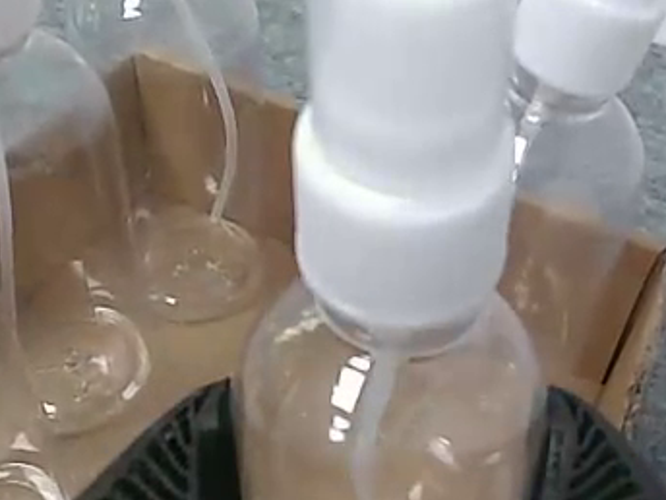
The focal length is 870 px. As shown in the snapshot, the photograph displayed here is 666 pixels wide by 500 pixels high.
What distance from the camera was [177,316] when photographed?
248 mm

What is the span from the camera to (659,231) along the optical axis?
28.2 centimetres

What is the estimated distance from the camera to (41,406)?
9.06 inches

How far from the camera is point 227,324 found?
9.81 inches

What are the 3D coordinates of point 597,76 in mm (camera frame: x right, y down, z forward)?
(44, -29, 140)

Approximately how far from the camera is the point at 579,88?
143mm

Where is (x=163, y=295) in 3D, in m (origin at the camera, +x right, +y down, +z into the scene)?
(-0.047, 0.013, 0.251)

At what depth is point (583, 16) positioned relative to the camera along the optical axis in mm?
135

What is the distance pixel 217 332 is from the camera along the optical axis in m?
0.247

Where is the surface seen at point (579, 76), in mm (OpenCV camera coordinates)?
(41, -29, 141)

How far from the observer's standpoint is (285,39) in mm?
376

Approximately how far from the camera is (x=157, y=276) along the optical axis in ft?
0.834
